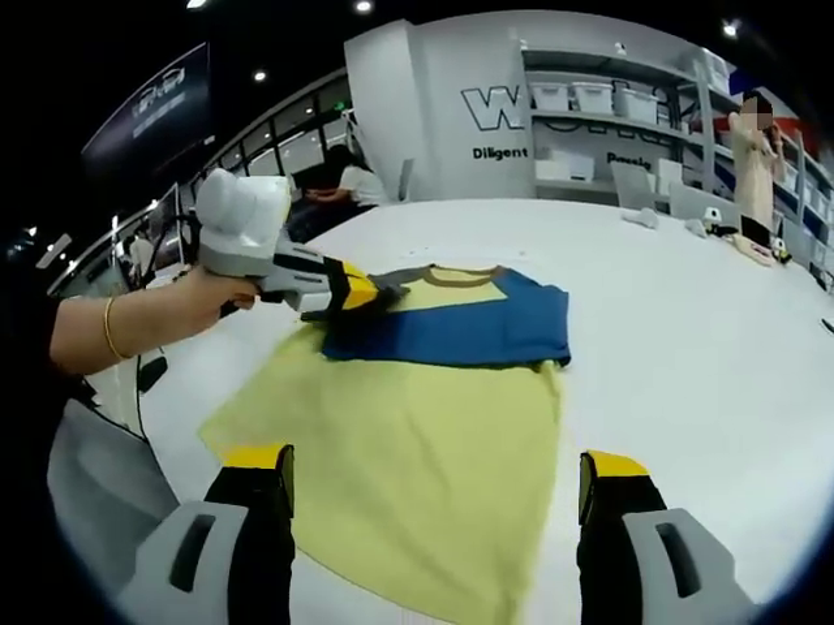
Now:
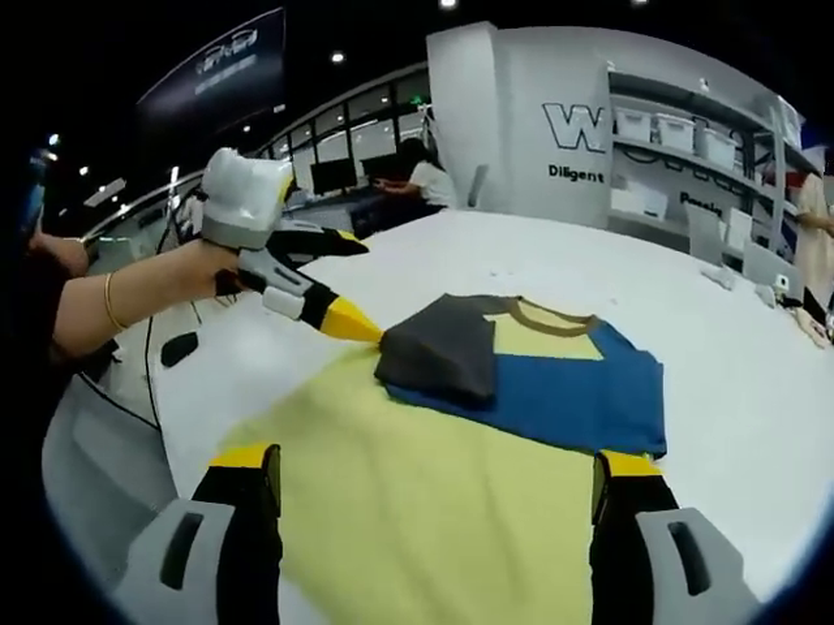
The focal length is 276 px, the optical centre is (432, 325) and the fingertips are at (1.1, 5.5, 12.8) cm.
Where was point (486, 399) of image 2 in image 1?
[403, 343]
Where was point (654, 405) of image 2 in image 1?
[557, 323]
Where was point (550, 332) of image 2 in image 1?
[459, 286]
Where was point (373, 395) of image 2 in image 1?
[313, 360]
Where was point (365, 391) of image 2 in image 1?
[307, 359]
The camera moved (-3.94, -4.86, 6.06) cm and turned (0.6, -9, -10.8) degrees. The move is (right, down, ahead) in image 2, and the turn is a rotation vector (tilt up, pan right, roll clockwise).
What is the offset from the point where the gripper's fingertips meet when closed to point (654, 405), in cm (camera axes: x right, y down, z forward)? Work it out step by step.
In image 1: (557, 323)
Lens distortion: too large to triangulate
Depth ≈ 20.3 cm
Right of the camera ≈ 22.5 cm
Down from the camera ≈ 8.1 cm
From the fingertips = (right, down, depth) − fingertips = (22.5, 8.1, 20.3) − (1.1, 5.5, 12.8) = (21.4, 2.6, 7.5) cm
If I closed now, would that point be between the fingertips? no
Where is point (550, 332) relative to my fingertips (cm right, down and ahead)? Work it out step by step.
In image 1: (459, 286)
Lens distortion: too large to triangulate
Depth ≈ 33.8 cm
Right of the camera ≈ 15.5 cm
Down from the camera ≈ 0.9 cm
From the fingertips = (right, down, depth) − fingertips = (15.5, 0.9, 33.8) − (1.1, 5.5, 12.8) = (14.4, -4.6, 21.0) cm
If I closed now, would that point be between the fingertips? no
